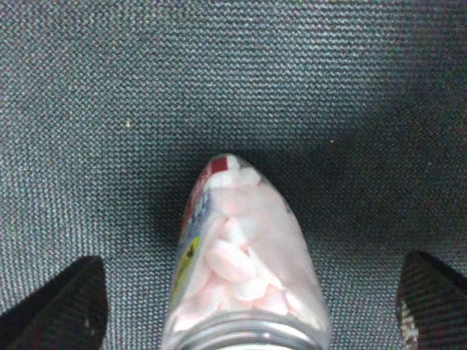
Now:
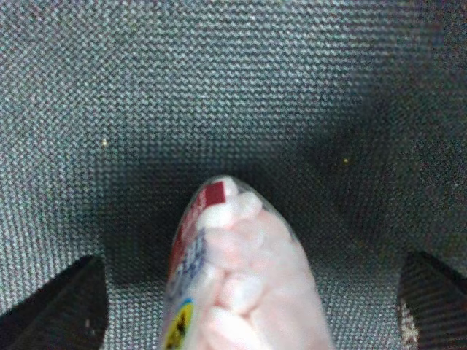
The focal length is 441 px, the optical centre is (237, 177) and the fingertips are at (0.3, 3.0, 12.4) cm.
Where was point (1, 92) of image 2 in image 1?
[44, 82]
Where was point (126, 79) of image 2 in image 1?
[147, 71]
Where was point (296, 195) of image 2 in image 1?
[290, 174]
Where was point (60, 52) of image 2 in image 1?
[95, 48]
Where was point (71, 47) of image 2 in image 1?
[103, 43]
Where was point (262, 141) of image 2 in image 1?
[259, 124]
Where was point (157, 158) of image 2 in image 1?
[171, 139]
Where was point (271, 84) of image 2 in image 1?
[266, 74]
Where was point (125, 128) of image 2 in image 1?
[145, 113]
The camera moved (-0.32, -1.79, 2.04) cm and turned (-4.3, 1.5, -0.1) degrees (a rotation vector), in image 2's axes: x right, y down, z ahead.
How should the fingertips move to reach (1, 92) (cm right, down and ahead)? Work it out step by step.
Match in image 1: (44, 82)
Lens distortion: small
Corrected for the turn = (44, 82) rotated by (4.3, -1.5, 0.1) degrees = (26, 45)
Disparity in y = 45 - 92 = -47 px
Pixels from centre = 45 - 177 = -132 px
Depth = (focal length × move down - pixels from centre × move ahead) / disparity = (441 × (-1.79) - (-132) × 2.04) / (-47) = (-789.39 - (-269.28)) / (-47) = -520.11 / (-47) = 11.1 cm
Right of the camera = (x - centre x) × depth / focal length = (1 - 237) × 11.1 / 441 = -5.9 cm
Down from the camera = (y - centre y) × depth / focal length = (92 - 177) × 11.1 / 441 = -2.1 cm
Offset = (right, down, depth) - fingertips = (-5.9, -2.1, 11.1) - (0.3, 3.0, 12.4) = (-6.2, -5.1, -1.3) cm
Between the fingers? no
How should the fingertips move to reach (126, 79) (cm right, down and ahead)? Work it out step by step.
Match in image 1: (147, 71)
Lens distortion: small
Corrected for the turn = (147, 71) rotated by (4.3, -1.5, 0.1) degrees = (133, 34)
Disparity in y = 34 - 79 = -45 px
Pixels from centre = 34 - 177 = -143 px
Depth = (focal length × move down - pixels from centre × move ahead) / disparity = (441 × (-1.79) - (-143) × 2.04) / (-45) = (-789.39 - (-291.72)) / (-45) = -497.67 / (-45) = 11.1 cm
Right of the camera = (x - centre x) × depth / focal length = (126 - 237) × 11.1 / 441 = -2.8 cm
Down from the camera = (y - centre y) × depth / focal length = (79 - 177) × 11.1 / 441 = -2.5 cm
Offset = (right, down, depth) - fingertips = (-2.8, -2.5, 11.1) - (0.3, 3.0, 12.4) = (-3.1, -5.5, -1.3) cm
Between the fingers? no
